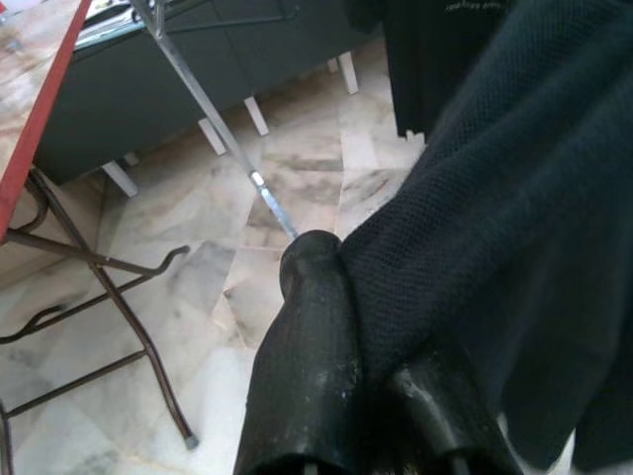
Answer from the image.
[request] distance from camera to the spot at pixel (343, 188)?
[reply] 121.3 cm
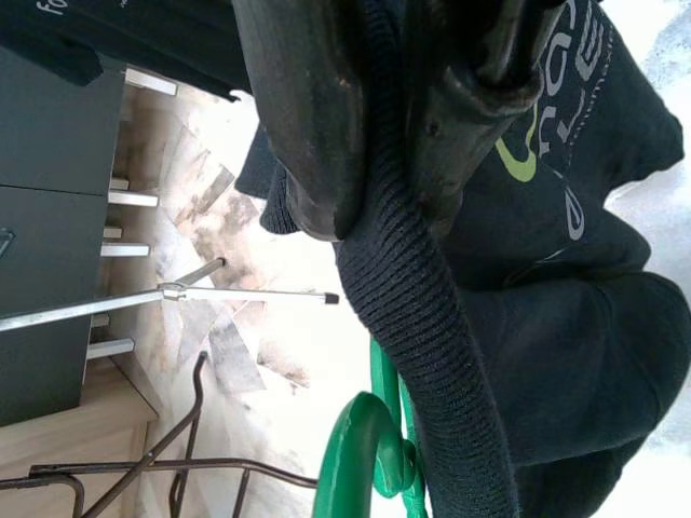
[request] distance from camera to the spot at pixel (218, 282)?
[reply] 128.1 cm
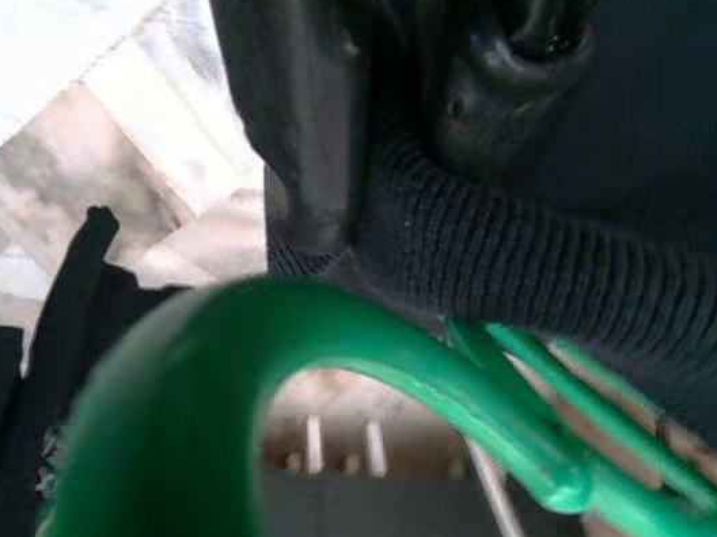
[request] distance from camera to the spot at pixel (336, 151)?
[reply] 6.2 cm
